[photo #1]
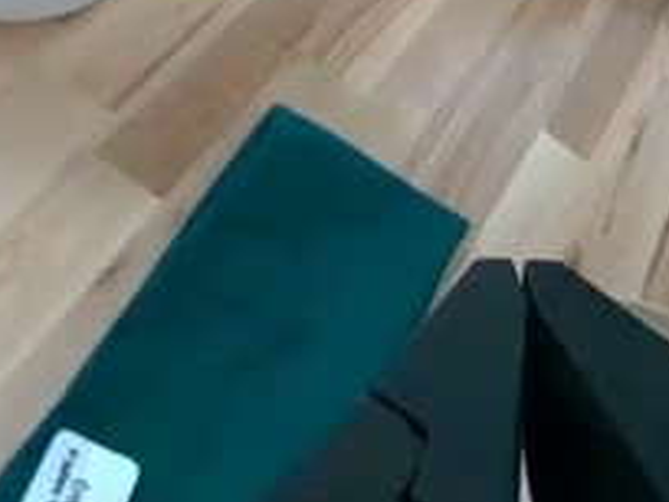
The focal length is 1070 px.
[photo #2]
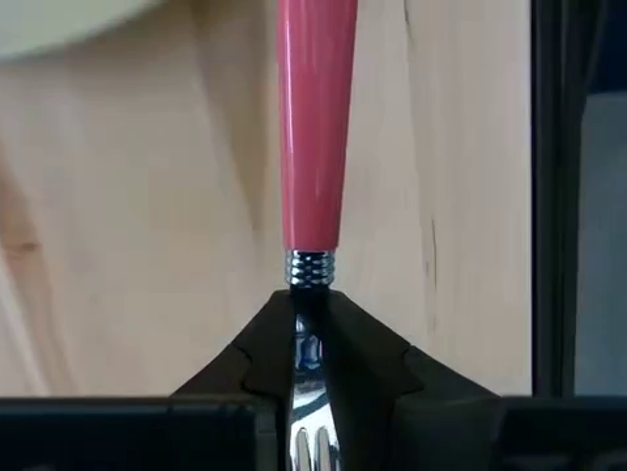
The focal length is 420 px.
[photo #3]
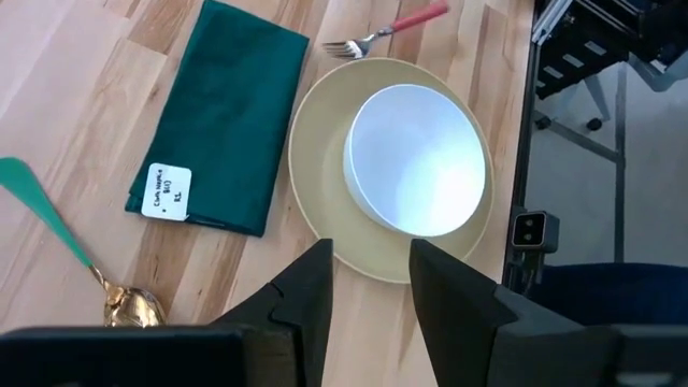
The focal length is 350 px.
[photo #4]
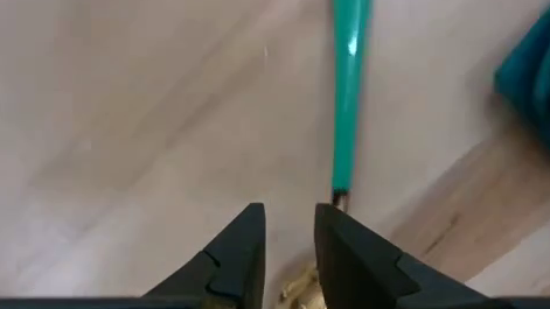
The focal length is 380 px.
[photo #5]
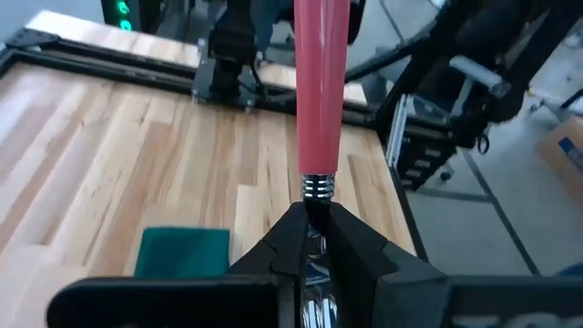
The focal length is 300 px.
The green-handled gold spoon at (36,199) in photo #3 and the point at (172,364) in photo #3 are 13.7 in apart.
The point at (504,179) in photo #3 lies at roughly 18.8 in from the camera.
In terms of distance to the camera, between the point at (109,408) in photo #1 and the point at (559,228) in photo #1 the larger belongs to the point at (559,228) in photo #1.
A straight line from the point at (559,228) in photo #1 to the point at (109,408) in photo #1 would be 10.0 in long.
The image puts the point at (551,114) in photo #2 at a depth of 7.4 in.
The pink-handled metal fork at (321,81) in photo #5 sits 3.3 in from the camera.
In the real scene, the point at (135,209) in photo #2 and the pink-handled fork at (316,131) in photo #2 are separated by 4.4 in, point to point.
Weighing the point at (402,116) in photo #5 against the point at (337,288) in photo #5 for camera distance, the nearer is the point at (337,288) in photo #5.
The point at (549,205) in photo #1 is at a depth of 22.4 in.
